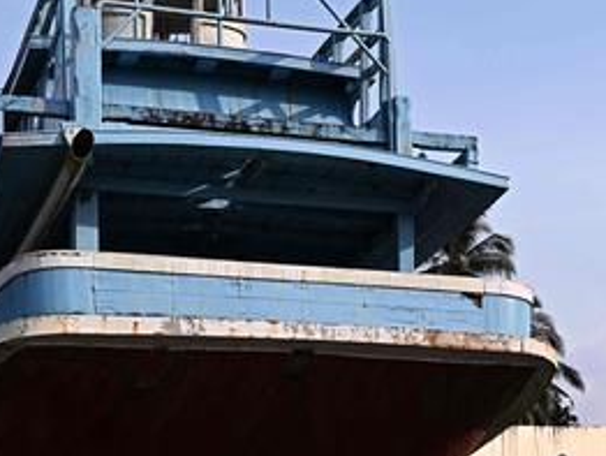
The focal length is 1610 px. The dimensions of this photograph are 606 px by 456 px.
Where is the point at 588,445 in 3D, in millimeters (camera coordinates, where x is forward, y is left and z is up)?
(36385, -6558, -4993)

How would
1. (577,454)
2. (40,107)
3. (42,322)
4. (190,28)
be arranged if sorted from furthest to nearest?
1. (577,454)
2. (190,28)
3. (40,107)
4. (42,322)

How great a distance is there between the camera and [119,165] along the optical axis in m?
14.5

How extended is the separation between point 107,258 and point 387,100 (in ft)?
13.6

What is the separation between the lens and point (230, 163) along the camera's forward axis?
1454cm

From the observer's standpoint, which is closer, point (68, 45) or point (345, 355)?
point (345, 355)

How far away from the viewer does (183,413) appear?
43.2 feet

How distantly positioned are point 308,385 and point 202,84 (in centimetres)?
401

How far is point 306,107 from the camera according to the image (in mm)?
16216

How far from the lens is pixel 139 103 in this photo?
1582 centimetres

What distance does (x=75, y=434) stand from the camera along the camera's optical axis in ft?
43.6

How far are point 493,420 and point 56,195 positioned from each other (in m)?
4.39

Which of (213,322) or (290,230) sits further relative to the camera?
(290,230)

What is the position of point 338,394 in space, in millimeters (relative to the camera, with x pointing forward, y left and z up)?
(13377, -294, -1386)

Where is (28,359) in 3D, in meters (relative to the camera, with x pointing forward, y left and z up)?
(12.76, 2.12, -1.03)

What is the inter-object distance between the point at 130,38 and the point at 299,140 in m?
2.75

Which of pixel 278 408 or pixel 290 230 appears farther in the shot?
pixel 290 230

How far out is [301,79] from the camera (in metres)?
16.3

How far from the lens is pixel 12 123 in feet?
58.5

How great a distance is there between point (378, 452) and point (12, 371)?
10.8 feet

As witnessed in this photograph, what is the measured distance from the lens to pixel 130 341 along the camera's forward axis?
12567mm

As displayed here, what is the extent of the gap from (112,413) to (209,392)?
80cm

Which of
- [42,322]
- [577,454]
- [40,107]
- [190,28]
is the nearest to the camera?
[42,322]
